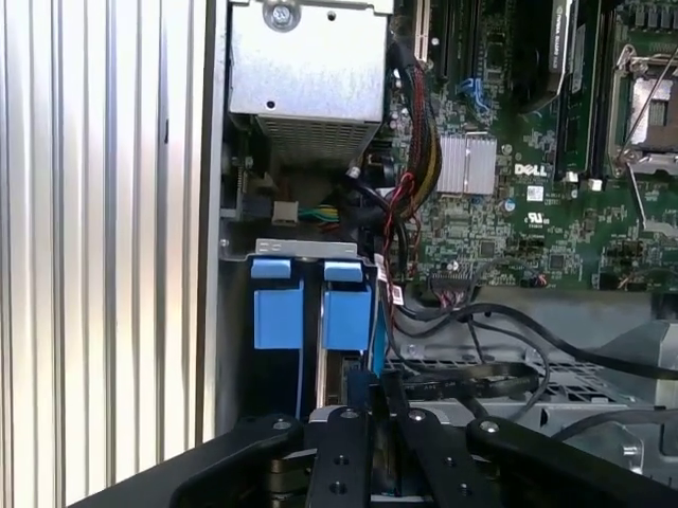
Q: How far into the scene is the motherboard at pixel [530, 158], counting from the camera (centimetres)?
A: around 32.4 centimetres
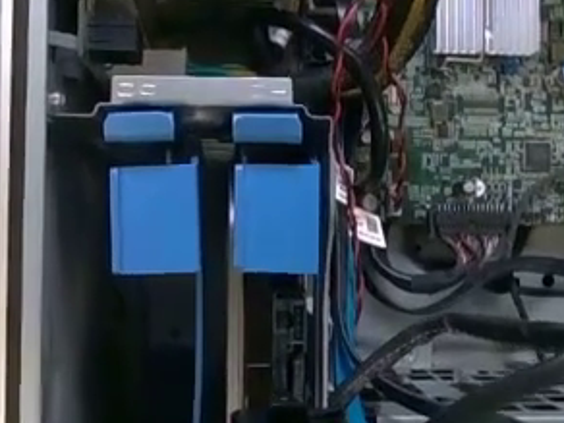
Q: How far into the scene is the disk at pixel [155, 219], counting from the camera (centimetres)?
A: around 18.2 centimetres
